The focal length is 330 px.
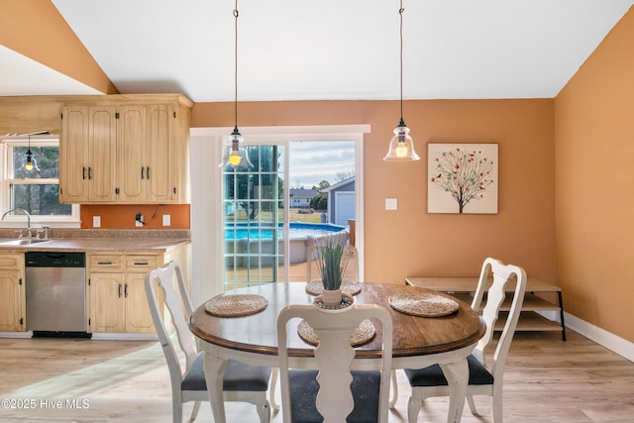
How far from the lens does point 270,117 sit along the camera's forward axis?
3.53 meters

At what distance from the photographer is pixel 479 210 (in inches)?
135

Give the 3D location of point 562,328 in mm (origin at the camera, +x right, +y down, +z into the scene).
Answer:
(2155, 1027, 2928)

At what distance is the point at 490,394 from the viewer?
1568 mm

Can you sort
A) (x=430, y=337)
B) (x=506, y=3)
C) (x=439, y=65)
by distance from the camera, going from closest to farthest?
(x=430, y=337), (x=506, y=3), (x=439, y=65)

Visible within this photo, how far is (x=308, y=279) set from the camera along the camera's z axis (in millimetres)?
2441

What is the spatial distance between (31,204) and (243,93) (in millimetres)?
2668

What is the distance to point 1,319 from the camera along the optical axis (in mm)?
3027

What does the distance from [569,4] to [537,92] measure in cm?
94

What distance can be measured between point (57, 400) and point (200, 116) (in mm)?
2680

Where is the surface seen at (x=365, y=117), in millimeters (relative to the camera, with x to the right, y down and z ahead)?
(502, -983, 3480)

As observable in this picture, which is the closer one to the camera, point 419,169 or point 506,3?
point 506,3

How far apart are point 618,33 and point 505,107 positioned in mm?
966

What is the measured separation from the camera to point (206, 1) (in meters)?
2.58

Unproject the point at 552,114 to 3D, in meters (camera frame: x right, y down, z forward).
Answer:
(2.43, -1.00, 3.44)

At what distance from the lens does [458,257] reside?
348 cm

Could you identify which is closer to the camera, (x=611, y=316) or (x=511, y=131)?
(x=611, y=316)

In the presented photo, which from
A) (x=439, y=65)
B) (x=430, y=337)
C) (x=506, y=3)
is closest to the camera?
(x=430, y=337)

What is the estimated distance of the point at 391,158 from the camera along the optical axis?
189 centimetres

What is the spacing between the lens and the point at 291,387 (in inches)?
56.4

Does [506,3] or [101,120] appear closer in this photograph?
[506,3]

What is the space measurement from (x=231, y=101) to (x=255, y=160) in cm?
68

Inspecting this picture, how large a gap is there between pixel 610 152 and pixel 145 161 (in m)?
4.19
